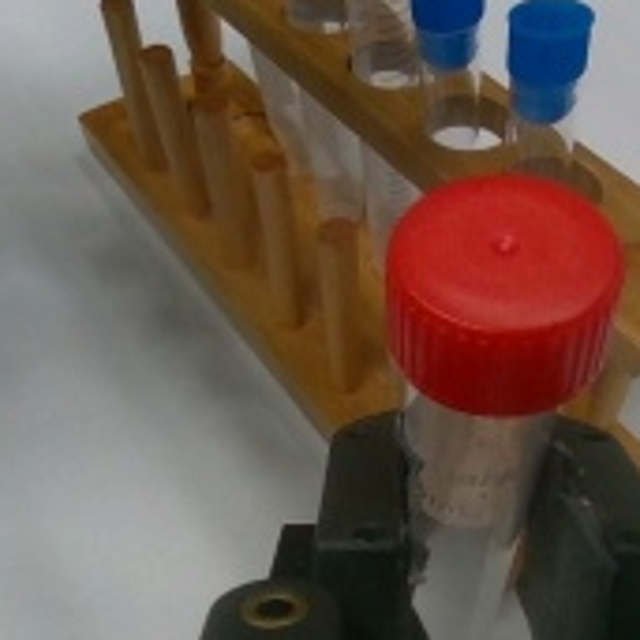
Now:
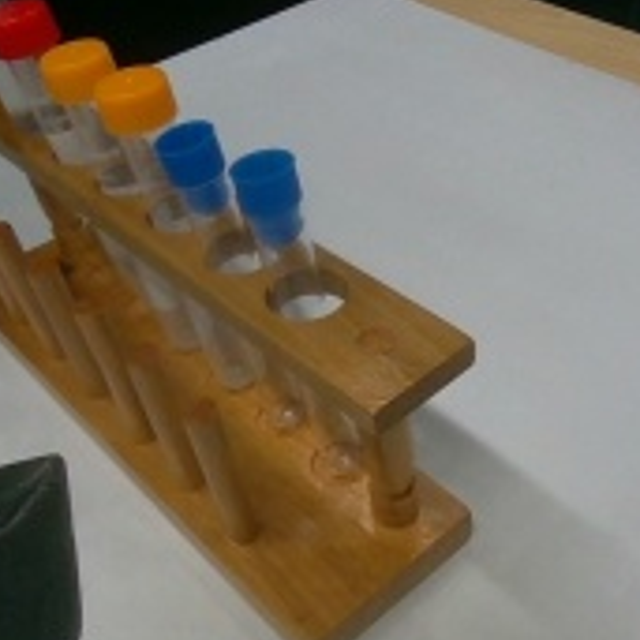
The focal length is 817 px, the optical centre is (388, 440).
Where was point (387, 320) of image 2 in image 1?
out of view
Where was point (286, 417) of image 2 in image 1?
hidden
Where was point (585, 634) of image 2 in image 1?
out of view
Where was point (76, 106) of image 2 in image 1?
out of view
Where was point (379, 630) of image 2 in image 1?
hidden
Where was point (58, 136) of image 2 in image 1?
out of view
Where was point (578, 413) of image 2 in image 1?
out of view
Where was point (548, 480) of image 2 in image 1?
out of view
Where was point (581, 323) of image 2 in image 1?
out of view
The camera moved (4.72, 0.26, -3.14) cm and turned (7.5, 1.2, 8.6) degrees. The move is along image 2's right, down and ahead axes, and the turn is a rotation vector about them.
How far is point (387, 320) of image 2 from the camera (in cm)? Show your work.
Same point in image 1: out of view, so can't triangulate
Depth ≈ 20.9 cm
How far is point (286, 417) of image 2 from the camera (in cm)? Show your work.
Same point in image 1: hidden, so can't triangulate
Depth ≈ 28.8 cm
